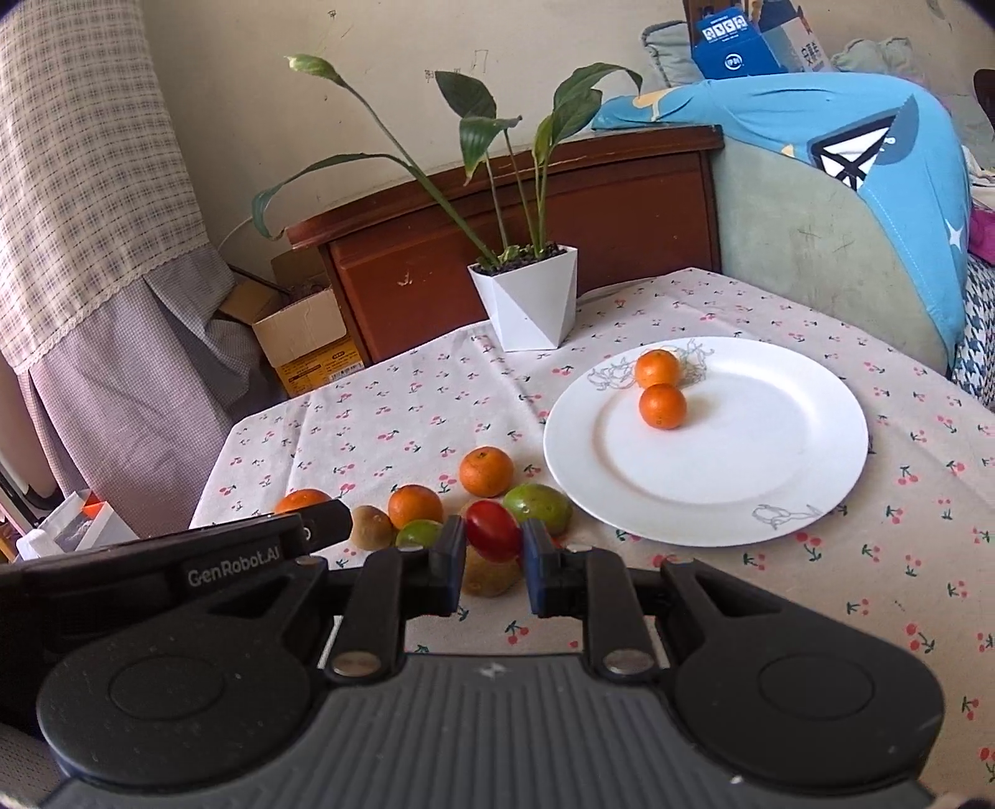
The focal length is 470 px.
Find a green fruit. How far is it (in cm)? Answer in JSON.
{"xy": [527, 501], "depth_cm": 23.2}
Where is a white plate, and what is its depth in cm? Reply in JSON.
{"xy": [768, 450], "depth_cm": 23.1}
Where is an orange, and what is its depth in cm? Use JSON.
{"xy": [485, 470], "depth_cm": 26.4}
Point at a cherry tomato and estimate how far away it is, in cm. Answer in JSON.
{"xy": [492, 529], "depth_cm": 13.6}
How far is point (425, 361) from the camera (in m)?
0.47
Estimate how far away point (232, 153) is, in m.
0.65
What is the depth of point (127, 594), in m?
0.07
